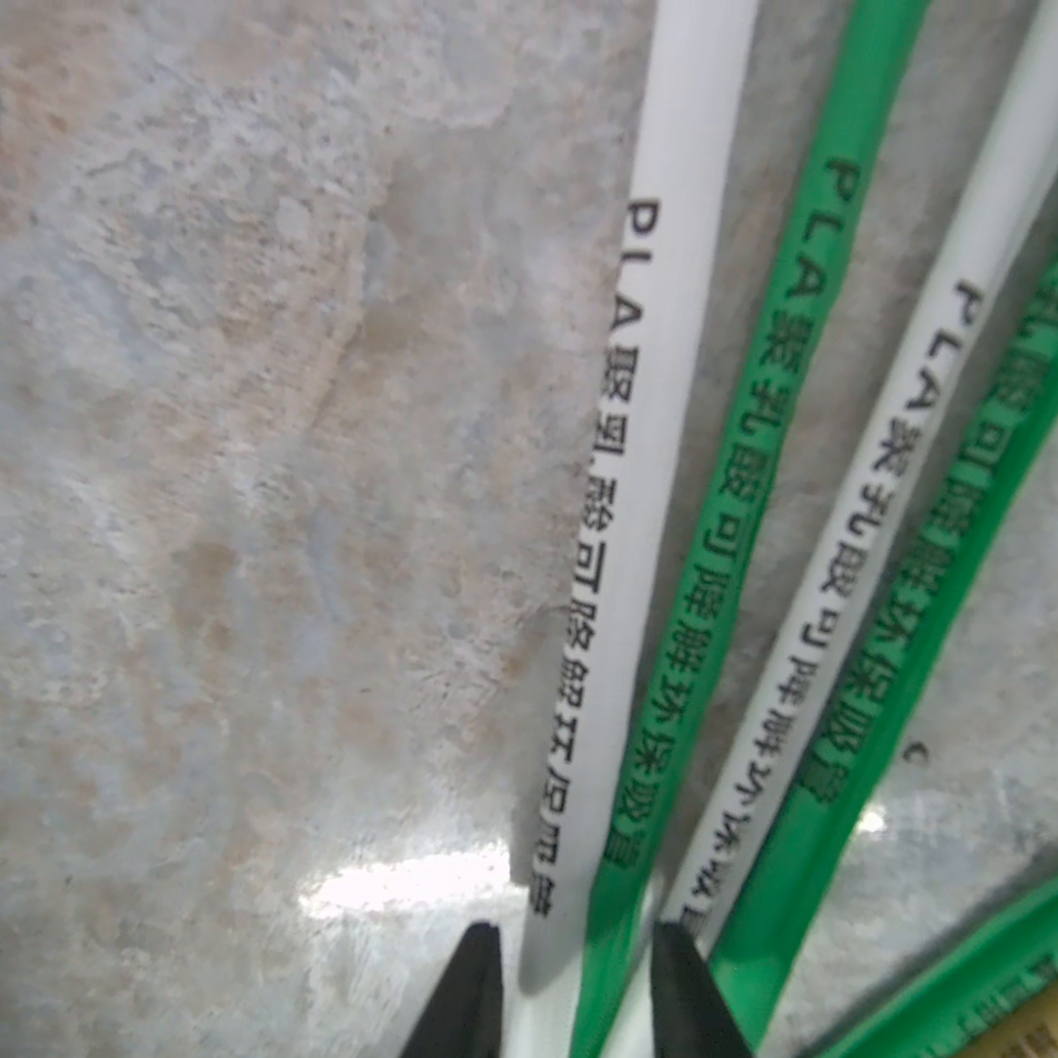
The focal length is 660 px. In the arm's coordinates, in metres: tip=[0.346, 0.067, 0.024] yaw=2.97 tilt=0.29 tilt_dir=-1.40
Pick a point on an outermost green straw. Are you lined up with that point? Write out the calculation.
Outermost green straw: pixel (698, 664)
Where the gripper would land: (608, 939)
Gap right in the picture ≈ 0.012 m
Gap up in the picture ≈ 0.041 m
Picture right, in the arm's axes = (cos(yaw), sin(yaw)) = (cos(2.97), sin(2.97)) = (-0.985, 0.171)
Picture up, in the arm's axes = (-sin(yaw), cos(yaw)) = (-0.171, -0.985)
Move = gap right × picture right + gap up × picture up = 0.012 × (-0.985, 0.171) + 0.041 × (-0.171, -0.985) = (-0.019, -0.038) m
New position = tip + move = (0.346, 0.067) + (-0.019, -0.038) = (0.327, 0.029) m
Distance to move = √((-0.019)² + (-0.038)²) = 0.042 m
Lined up (within 0.02 m)? 0.042 ≥ 0.02, so no
